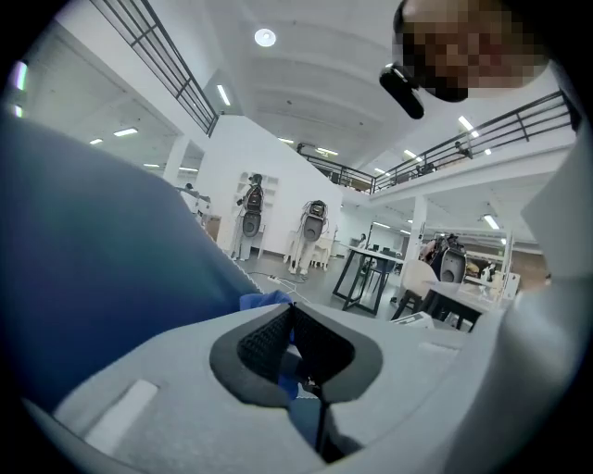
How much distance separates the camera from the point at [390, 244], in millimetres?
7005
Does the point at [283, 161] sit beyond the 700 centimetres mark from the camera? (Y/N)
N
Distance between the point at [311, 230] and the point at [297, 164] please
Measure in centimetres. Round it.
203
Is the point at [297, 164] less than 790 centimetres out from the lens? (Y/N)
Y
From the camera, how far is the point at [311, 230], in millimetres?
2446
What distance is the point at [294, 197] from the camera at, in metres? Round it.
3.46
